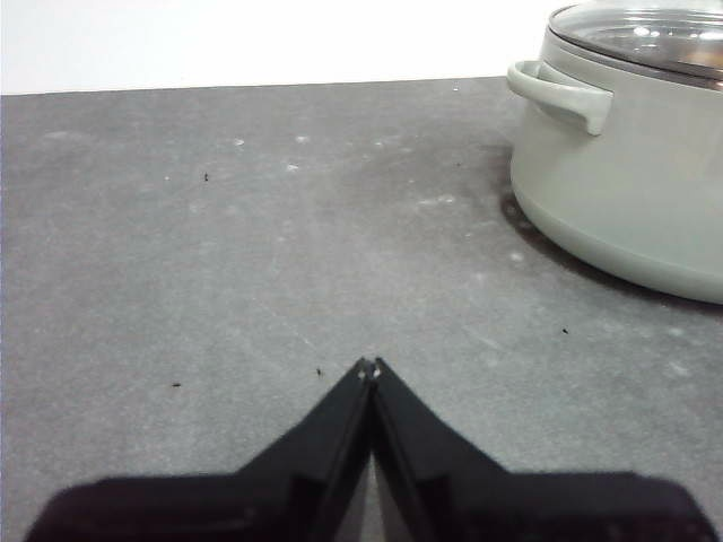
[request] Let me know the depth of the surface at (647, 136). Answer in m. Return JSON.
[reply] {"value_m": 0.272}
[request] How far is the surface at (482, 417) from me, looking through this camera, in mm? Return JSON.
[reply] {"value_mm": 252}
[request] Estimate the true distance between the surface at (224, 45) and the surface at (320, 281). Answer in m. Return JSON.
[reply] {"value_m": 0.471}
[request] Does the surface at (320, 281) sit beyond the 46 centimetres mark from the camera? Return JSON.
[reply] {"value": false}
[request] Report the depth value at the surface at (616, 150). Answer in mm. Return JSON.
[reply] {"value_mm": 287}
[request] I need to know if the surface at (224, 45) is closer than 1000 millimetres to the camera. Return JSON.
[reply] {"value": true}
